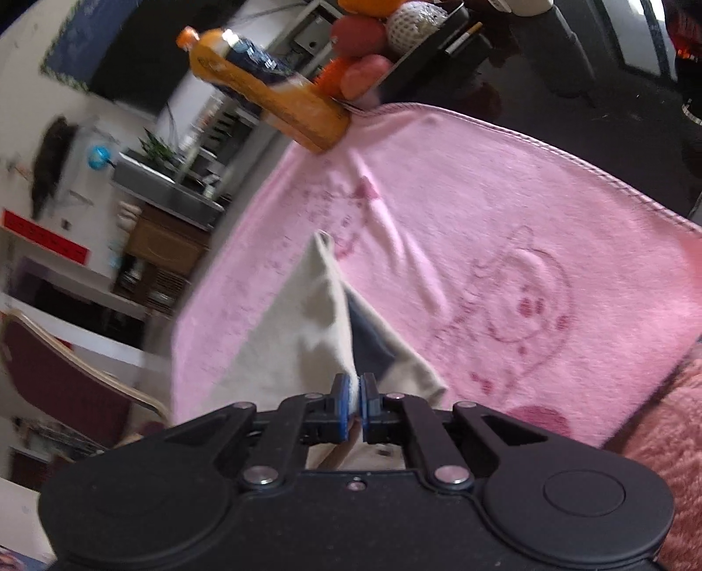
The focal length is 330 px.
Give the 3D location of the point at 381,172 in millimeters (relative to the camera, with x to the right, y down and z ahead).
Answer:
(26, -143, 338)

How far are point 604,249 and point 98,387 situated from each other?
87.6cm

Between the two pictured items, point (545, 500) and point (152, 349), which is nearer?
point (545, 500)

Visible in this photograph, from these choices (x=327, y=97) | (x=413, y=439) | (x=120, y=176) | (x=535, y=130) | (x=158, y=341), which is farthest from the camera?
(x=158, y=341)

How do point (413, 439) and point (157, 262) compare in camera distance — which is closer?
point (413, 439)

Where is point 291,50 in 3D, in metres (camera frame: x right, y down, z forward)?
(-0.463, -1.767, 1.744)

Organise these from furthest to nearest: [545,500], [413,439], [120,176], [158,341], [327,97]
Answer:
[158,341]
[120,176]
[327,97]
[413,439]
[545,500]

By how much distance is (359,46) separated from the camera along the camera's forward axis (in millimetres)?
350

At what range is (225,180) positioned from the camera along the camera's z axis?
216.2 cm

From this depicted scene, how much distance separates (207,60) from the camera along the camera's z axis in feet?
1.01

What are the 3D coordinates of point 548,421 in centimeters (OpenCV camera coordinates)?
(10.2, 6.3, 14.5)

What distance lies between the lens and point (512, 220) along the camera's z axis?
20.7 centimetres

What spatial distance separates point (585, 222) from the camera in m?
0.17

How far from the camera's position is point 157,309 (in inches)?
96.52

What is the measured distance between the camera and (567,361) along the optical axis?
0.15m

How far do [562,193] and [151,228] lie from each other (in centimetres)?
246.1

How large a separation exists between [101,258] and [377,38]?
2.98 m

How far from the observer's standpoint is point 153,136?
1.80 metres

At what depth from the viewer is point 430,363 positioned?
218 mm

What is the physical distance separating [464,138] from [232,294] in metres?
0.43

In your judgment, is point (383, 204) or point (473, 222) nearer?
point (473, 222)

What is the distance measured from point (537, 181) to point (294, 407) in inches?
8.60

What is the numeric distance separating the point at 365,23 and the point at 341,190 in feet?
0.84
